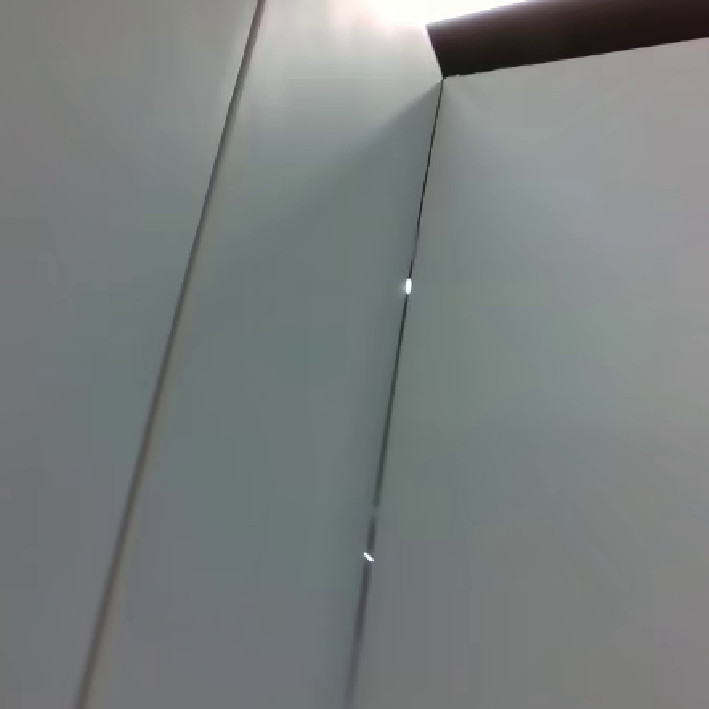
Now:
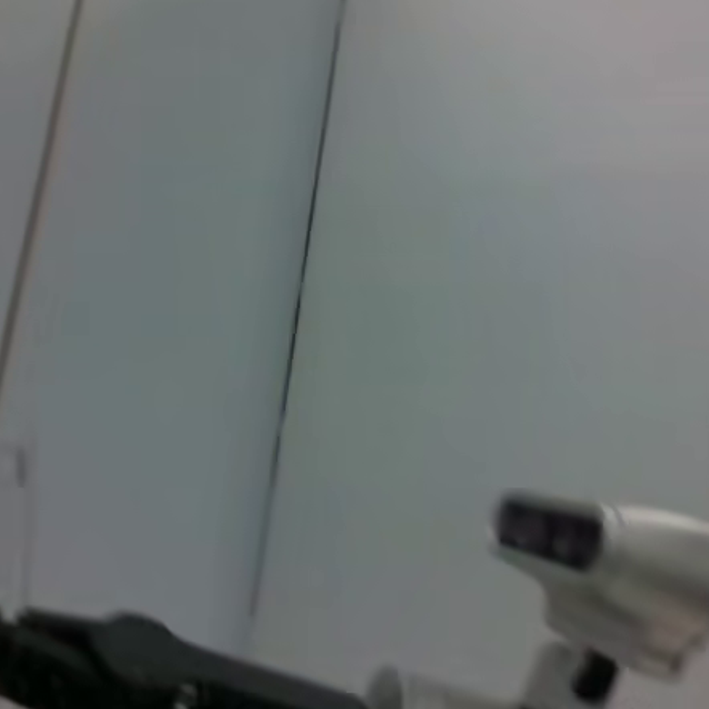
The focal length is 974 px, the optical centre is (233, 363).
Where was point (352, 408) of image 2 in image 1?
[426, 651]
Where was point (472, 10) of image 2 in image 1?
[549, 253]
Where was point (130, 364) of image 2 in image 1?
[214, 610]
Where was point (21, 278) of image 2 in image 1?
[123, 527]
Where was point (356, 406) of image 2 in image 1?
[431, 650]
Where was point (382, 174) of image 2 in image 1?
[458, 405]
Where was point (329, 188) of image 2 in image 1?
[403, 414]
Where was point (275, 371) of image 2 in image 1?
[345, 605]
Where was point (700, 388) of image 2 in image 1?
out of view
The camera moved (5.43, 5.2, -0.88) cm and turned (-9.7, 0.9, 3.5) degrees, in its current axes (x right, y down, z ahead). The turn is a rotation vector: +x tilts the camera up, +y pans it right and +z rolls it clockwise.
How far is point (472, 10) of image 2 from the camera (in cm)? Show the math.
In image 1: (549, 253)
Lens distortion: small
Corrected for the turn = (549, 253) rotated by (9.7, -0.9, -3.5) degrees = (531, 63)
Disparity in x = 531 − 472 = 59 px
Pixels from centre = 531 − 233 = 298 px
Depth = (focal length × move right − pixels from centre × move ahead) ÷ disparity = (974 × 5.43 − 298 × (-0.88)) ÷ 59 = (5288.82 − (-262.24)) ÷ 59 = 5551.06 ÷ 59 = 94.1 cm
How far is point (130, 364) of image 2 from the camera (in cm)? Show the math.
In image 1: (214, 610)
Lens distortion: small
Corrected for the turn = (214, 610) rotated by (9.7, -0.9, -3.5) degrees = (209, 441)
Disparity in x = 209 − 130 = 79 px
Pixels from centre = 209 − 233 = -24 px
Depth = (focal length × move right − pixels from centre × move ahead) ÷ disparity = (974 × 5.43 − (-24) × (-0.88)) ÷ 79 = (5288.82 − 21.12) ÷ 79 = 5267.7 ÷ 79 = 66.7 cm
